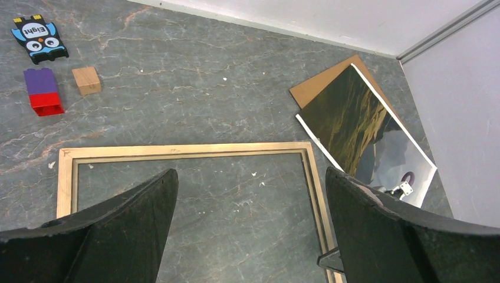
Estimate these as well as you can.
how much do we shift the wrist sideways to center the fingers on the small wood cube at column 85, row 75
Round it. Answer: 0.25 m left
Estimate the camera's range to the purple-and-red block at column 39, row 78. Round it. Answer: About 0.35 m
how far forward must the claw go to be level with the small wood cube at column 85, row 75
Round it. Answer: About 0.24 m
